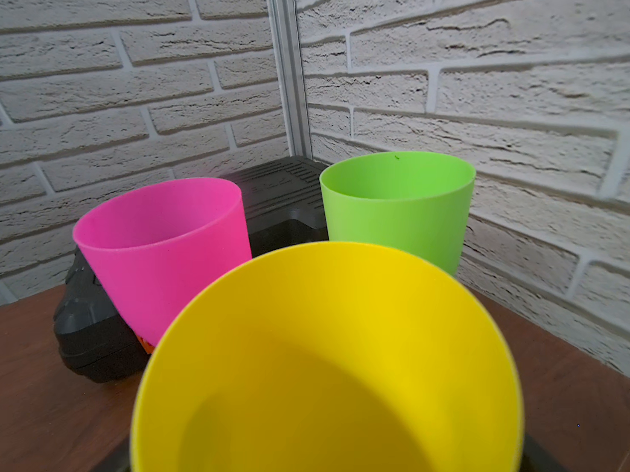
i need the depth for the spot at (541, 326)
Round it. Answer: It's 28cm away.
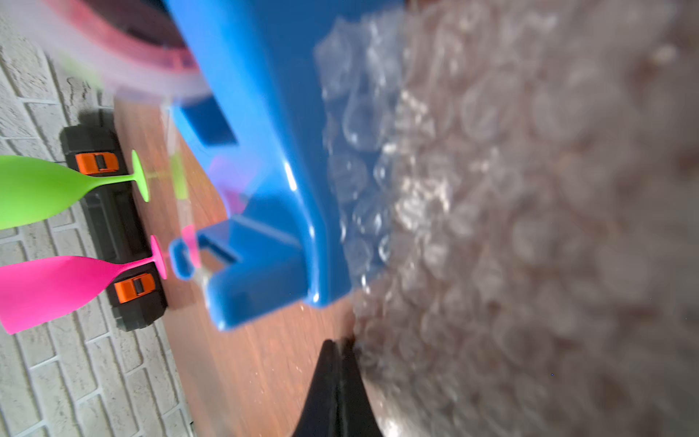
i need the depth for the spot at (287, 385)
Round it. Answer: It's 15cm away.
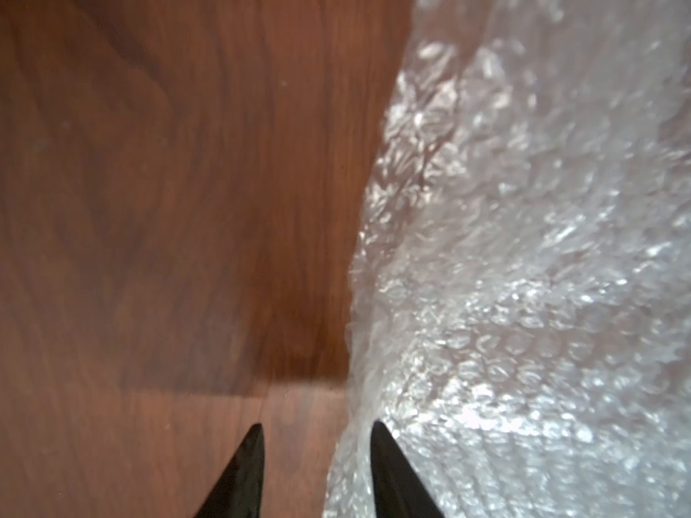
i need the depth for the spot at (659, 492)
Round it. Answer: It's 13cm away.
